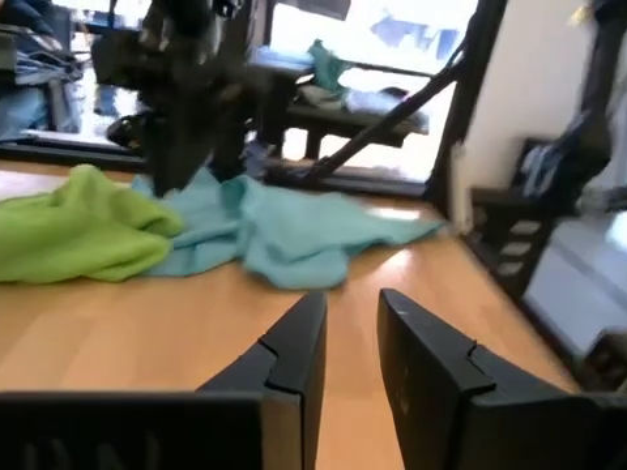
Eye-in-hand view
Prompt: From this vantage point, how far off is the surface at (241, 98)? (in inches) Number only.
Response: 15.0

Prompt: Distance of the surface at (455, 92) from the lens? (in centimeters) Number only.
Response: 65.1

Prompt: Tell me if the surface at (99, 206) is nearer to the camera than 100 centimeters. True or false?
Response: true

